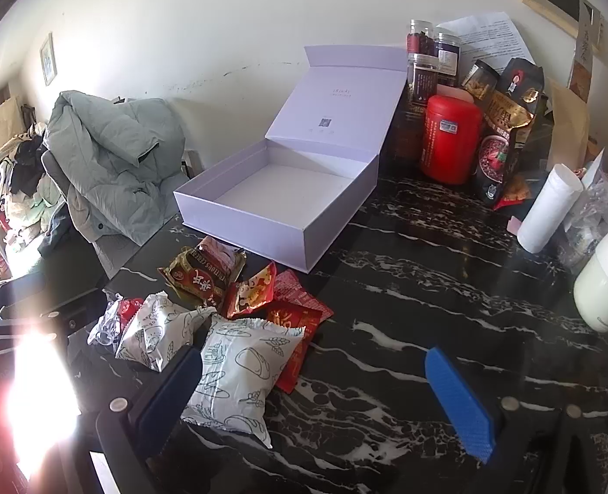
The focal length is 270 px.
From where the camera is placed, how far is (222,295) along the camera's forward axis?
0.812 feet

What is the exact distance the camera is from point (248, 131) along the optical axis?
80.0 centimetres

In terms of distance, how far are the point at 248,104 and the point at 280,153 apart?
1.243 feet

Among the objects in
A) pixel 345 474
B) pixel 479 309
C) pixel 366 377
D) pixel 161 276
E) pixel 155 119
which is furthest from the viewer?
pixel 155 119

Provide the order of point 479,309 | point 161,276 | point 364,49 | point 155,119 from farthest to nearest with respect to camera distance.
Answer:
1. point 155,119
2. point 364,49
3. point 161,276
4. point 479,309

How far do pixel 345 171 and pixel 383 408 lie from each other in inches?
14.56

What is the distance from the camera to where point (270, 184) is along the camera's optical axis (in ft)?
1.475

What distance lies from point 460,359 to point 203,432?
0.235 m

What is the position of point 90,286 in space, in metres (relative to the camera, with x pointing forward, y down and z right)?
(0.795, 0.132, -0.840)

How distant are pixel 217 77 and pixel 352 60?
474mm

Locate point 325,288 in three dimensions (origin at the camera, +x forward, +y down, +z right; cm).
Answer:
(27.7, 4.3, 2.2)

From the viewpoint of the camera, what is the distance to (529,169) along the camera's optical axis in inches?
14.03

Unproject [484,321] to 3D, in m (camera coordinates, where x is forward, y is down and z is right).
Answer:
(0.224, 0.074, 0.188)

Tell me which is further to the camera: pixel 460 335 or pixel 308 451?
pixel 460 335

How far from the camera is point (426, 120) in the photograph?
1.311ft

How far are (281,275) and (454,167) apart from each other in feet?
1.169

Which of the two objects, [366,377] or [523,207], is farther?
[523,207]

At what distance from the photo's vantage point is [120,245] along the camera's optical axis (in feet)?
2.333

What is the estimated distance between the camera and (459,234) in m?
0.329

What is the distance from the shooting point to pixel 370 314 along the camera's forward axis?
247 millimetres

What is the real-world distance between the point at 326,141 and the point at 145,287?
1.169 ft

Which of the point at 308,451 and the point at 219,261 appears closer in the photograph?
the point at 308,451

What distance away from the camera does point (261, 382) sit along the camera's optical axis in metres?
0.165
